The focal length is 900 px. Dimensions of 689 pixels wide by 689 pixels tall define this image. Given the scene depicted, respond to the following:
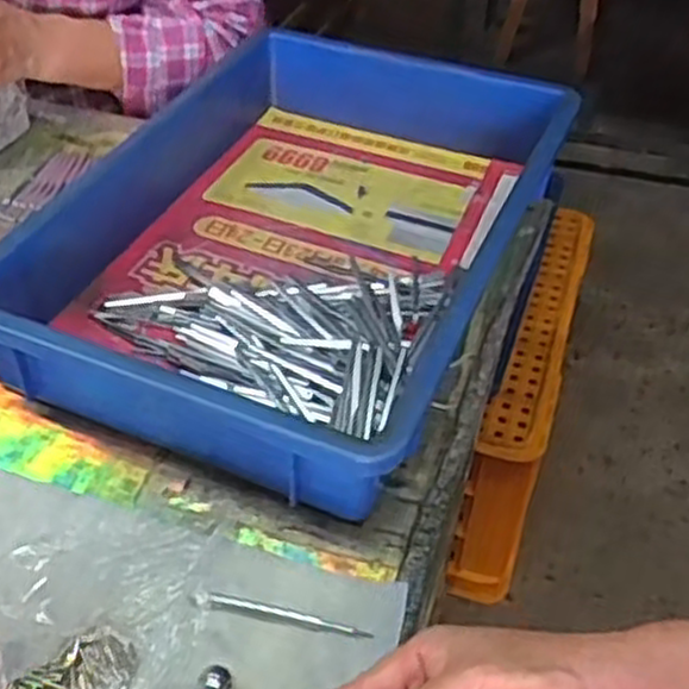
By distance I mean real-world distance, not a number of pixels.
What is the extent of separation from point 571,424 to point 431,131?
59.1 centimetres

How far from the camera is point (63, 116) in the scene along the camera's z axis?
80.8cm

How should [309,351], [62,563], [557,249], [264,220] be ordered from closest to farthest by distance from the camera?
1. [62,563]
2. [309,351]
3. [264,220]
4. [557,249]

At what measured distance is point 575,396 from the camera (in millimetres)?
1262

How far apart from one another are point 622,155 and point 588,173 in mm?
65

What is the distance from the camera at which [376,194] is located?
724 mm

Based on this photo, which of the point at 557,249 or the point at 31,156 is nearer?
the point at 31,156

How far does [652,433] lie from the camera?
1.230 m

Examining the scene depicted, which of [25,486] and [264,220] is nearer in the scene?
[25,486]

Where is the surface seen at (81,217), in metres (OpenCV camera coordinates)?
(-0.181, -0.088, 0.612)

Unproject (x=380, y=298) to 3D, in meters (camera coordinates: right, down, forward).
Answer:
(0.024, -0.032, 0.617)

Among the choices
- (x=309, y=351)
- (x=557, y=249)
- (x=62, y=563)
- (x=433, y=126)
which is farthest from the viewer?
(x=557, y=249)

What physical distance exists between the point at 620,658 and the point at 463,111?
490 millimetres

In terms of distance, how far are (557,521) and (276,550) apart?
0.716 meters

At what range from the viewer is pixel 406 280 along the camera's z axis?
64.1 centimetres

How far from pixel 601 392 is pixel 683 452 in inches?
5.12

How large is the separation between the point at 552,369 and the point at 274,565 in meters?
0.586

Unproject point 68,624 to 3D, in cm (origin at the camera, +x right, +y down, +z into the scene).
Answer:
(-13.5, 13.7, 43.5)

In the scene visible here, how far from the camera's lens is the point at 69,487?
51.0 cm

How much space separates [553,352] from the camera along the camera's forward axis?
3.343ft

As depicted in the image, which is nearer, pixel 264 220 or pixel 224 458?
pixel 224 458

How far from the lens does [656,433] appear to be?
4.038 ft

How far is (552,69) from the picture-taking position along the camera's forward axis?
2265mm
